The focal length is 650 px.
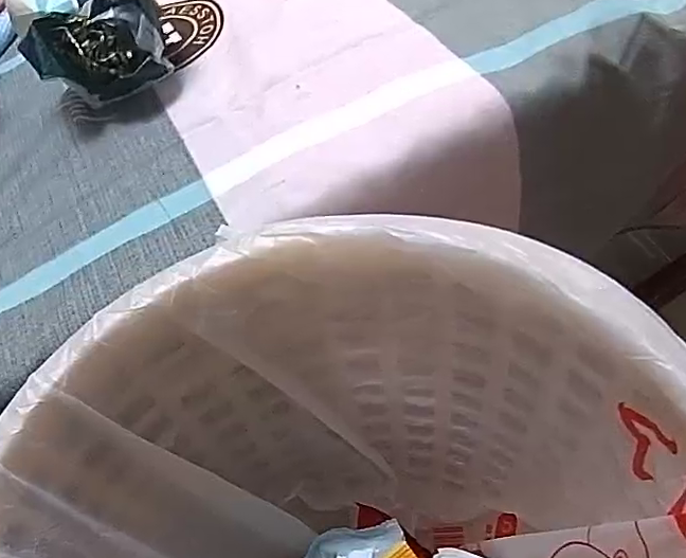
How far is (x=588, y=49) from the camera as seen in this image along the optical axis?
0.28 meters

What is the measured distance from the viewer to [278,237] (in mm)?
233

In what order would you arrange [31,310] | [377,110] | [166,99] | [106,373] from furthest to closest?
[166,99] > [377,110] > [31,310] > [106,373]

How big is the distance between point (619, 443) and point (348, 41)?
21.5 cm

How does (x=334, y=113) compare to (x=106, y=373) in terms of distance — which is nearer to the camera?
(x=106, y=373)

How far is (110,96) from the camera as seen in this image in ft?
0.99

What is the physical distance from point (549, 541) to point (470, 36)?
0.23 meters

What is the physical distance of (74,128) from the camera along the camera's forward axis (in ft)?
1.03

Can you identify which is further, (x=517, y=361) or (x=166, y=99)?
(x=166, y=99)

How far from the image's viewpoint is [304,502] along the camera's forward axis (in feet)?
1.06

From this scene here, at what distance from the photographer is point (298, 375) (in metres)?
0.27

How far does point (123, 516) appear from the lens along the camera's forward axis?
9.60 inches

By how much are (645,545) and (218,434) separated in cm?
18.1

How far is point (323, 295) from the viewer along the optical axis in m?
0.25

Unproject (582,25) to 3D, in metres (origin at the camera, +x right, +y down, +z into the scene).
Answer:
(0.123, -0.125, 0.288)

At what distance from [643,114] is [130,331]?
266 millimetres

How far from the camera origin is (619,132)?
0.30 m

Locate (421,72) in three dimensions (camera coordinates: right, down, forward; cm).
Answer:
(4.0, -9.4, 28.8)

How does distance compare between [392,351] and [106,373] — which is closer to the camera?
[106,373]

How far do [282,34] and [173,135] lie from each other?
0.08 metres

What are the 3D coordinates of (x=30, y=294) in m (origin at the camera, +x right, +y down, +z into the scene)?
(-0.133, 0.004, 0.258)

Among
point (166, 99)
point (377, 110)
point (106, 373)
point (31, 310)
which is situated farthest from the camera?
point (166, 99)

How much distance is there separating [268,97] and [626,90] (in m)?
0.17
